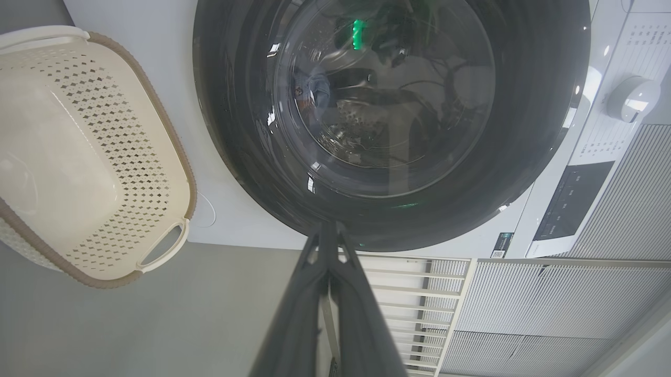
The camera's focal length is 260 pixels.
[request] What distance separates the spot at pixel (x=508, y=167) from the camera? Use inches.
[reply] 12.9 inches.
[request] Figure out whether the spot at pixel (x=544, y=92) or the spot at pixel (x=347, y=190) is nearer the camera.
[reply] The spot at pixel (x=544, y=92).
[request] I'm wondering how far the spot at pixel (x=96, y=239) is from the spot at pixel (x=347, y=190). Use inches.
[reply] 15.2 inches.
